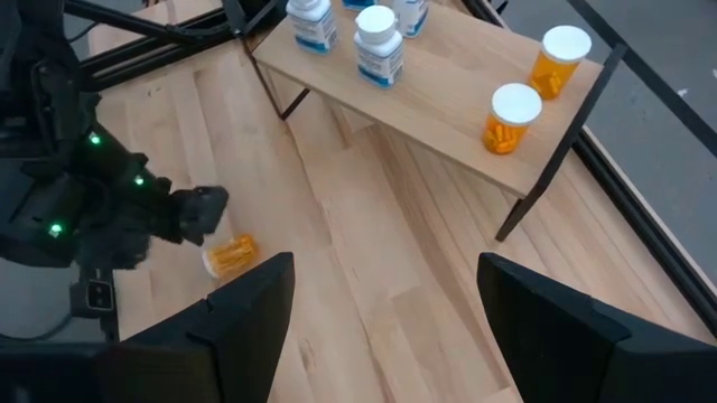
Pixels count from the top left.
Please compare the spot at pixel [589, 355] and the spot at pixel [682, 114] and say which is nearer to the camera.
That's the spot at pixel [589, 355].
Is it the case that the spot at pixel [345, 152] lies farther from the camera than the spot at pixel [129, 169]?
yep
What distance separates the spot at pixel [382, 244] from the camera? Roughly is fine.
The depth is 52 centimeters.
From the spot at pixel [129, 169], how far is the spot at pixel [682, 114]? Roughly is fine.
About 191 centimeters apart.
How far off is the spot at pixel [184, 148] from whoever took this picture? Roughly is fine.
Depth: 63 centimeters.
